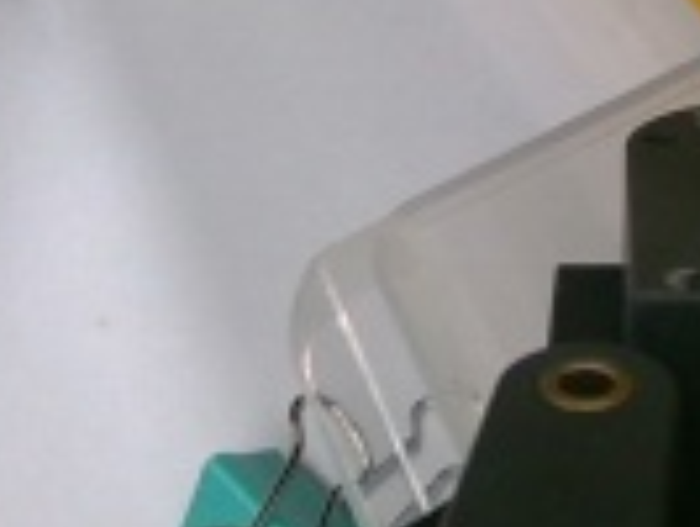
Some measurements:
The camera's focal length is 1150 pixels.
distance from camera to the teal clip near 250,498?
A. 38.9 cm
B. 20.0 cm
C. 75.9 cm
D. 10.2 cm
B.

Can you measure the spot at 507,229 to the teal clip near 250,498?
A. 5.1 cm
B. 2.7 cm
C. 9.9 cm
C.

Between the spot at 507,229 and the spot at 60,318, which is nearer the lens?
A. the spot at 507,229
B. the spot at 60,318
A.

